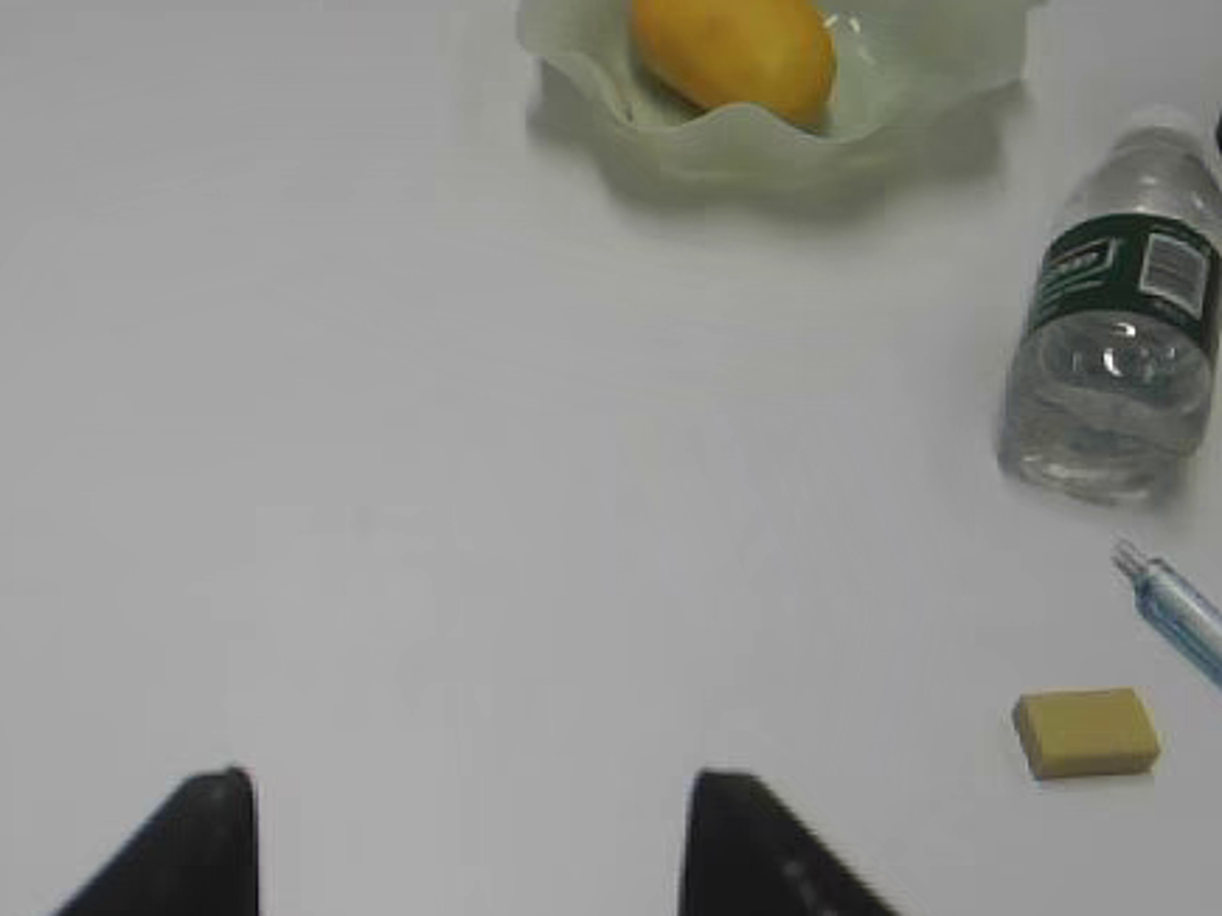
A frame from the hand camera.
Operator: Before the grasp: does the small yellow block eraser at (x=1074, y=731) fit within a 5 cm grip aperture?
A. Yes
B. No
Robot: A
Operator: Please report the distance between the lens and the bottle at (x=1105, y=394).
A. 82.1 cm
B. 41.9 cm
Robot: B
